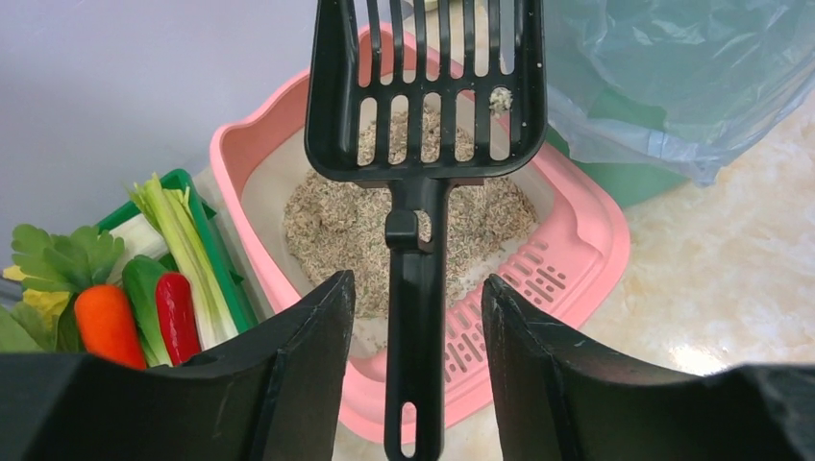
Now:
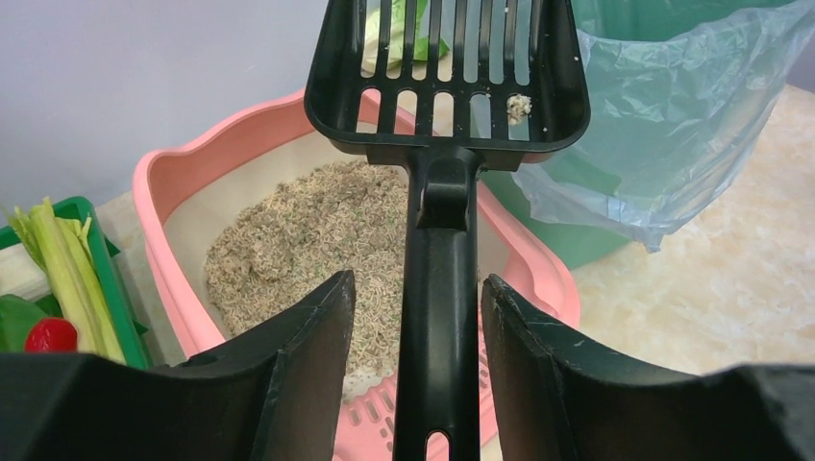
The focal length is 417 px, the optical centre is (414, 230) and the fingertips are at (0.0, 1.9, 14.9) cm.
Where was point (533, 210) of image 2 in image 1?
[572, 151]
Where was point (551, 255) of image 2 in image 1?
[601, 195]
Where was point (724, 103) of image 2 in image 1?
[786, 8]
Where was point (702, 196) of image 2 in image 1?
[767, 119]
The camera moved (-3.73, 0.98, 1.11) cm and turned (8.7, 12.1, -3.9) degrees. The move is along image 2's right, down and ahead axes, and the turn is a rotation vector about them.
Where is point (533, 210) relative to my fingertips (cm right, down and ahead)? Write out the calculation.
In image 1: (572, 151)
Lens distortion: small
Without the rotation = (572, 151) rotated by (-8.7, -12.1, 3.9) degrees = (478, 225)
Disparity in x = 478 - 533 = -55 px
Pixels from centre = 478 - 414 = 64 px
Depth = (focal length × move right - pixels from centre × move ahead) / disparity = (417 × (-3.73) - 64 × 1.11) / (-55) = (-1555.41 - 71.04) / (-55) = -1626.45 / (-55) = 29.6 cm
Right of the camera = (x - centre x) × depth / focal length = (533 - 414) × 29.6 / 417 = 8.4 cm
Down from the camera = (y - centre y) × depth / focal length = (210 - 230) × 29.6 / 417 = -1.4 cm
Offset = (right, down, depth) - fingertips = (8.4, -1.4, 29.6) - (0.0, 1.9, 14.9) = (8.4, -3.3, 14.7) cm
Would closing now pinch that exact spot? no
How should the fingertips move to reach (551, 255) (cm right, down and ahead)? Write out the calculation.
In image 1: (601, 195)
Lens distortion: small
Without the rotation = (601, 195) rotated by (-8.7, -12.1, 3.9) degrees = (503, 268)
Disparity in x = 503 - 551 = -48 px
Pixels from centre = 503 - 414 = 89 px
Depth = (focal length × move right - pixels from centre × move ahead) / disparity = (417 × (-3.73) - 89 × 1.11) / (-48) = (-1555.41 - 98.79) / (-48) = -1654.2 / (-48) = 34.5 cm
Right of the camera = (x - centre x) × depth / focal length = (551 - 414) × 34.5 / 417 = 11.3 cm
Down from the camera = (y - centre y) × depth / focal length = (255 - 230) × 34.5 / 417 = 2.1 cm
Offset = (right, down, depth) - fingertips = (11.3, 2.1, 34.5) - (0.0, 1.9, 14.9) = (11.3, 0.2, 19.6) cm
Would closing now pinch that exact spot? no
